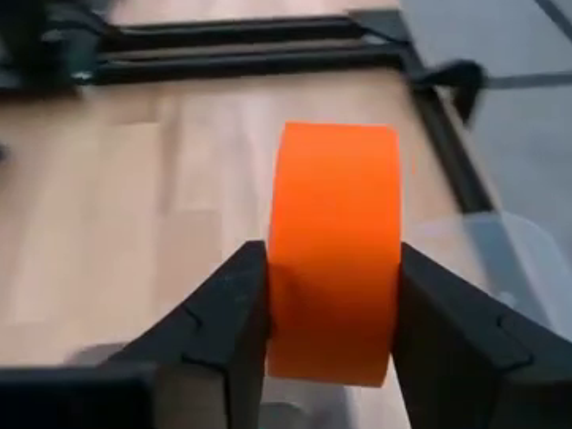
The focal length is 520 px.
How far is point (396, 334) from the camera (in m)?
0.093
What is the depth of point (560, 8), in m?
2.227
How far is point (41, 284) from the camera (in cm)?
36.2
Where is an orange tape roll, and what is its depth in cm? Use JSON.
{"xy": [336, 203], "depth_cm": 9.9}
